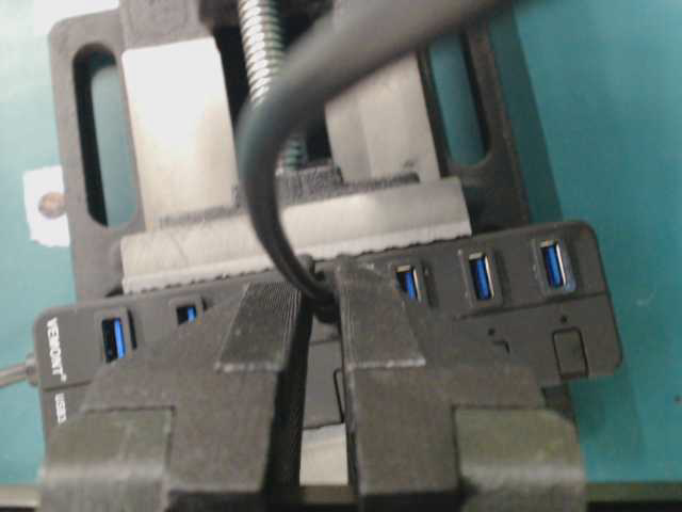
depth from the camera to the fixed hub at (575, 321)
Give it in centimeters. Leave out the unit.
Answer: 19.5
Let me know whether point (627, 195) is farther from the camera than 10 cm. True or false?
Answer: True.
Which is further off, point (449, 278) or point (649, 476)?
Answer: point (649, 476)
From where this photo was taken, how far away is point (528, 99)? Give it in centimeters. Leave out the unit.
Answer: 26.1
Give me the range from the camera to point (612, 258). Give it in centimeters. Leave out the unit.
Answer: 25.2
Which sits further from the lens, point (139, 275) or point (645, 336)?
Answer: point (645, 336)
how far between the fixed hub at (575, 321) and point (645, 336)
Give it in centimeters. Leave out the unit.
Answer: 6.9
